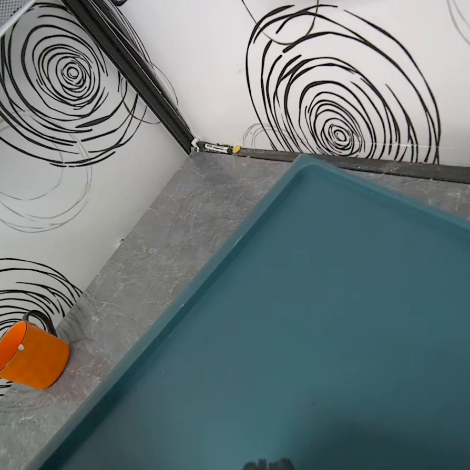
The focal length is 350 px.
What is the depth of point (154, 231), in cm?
70.1
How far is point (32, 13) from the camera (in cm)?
61.1
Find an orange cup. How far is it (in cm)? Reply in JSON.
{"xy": [28, 359], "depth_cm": 56.6}
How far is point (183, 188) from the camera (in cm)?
72.4
